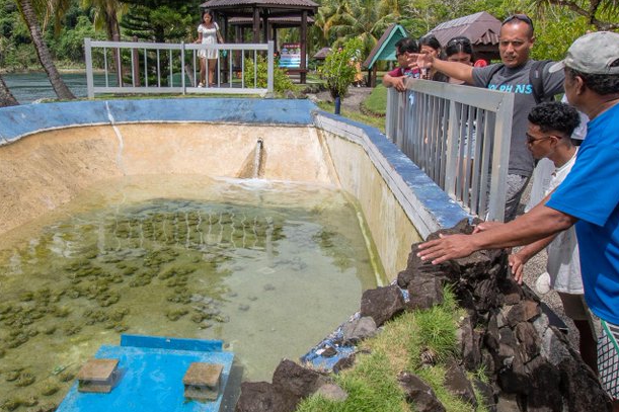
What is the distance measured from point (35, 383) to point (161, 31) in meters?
18.6

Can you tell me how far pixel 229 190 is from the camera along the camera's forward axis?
935cm

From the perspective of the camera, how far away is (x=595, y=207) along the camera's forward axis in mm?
2060

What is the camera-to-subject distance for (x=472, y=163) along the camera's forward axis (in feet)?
12.6

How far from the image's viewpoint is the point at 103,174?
9.48m

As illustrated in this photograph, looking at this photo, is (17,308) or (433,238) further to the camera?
(17,308)

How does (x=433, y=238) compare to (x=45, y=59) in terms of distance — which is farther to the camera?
(x=45, y=59)

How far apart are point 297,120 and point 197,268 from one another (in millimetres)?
5375

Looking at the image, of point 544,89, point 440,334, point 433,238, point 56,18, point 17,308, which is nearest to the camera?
point 440,334

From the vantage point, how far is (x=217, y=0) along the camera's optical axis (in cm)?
1859

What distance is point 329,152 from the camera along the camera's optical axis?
981cm

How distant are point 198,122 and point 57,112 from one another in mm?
2609

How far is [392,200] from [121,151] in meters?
6.61

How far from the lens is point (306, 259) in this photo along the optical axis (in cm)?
621

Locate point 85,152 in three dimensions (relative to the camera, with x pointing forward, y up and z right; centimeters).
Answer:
(927, 96, -399)

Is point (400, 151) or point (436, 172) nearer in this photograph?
point (436, 172)

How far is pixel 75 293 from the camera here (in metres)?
5.07

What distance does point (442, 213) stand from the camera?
11.5ft

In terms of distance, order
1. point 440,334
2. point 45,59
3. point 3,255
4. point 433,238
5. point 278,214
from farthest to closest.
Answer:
point 45,59, point 278,214, point 3,255, point 433,238, point 440,334

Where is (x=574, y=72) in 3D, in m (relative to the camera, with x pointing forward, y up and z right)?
(2.23, 0.53, 1.04)

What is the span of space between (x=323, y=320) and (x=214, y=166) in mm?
6274

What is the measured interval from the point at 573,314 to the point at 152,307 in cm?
338

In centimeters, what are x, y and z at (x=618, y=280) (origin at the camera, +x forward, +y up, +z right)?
(222, -29, 119)
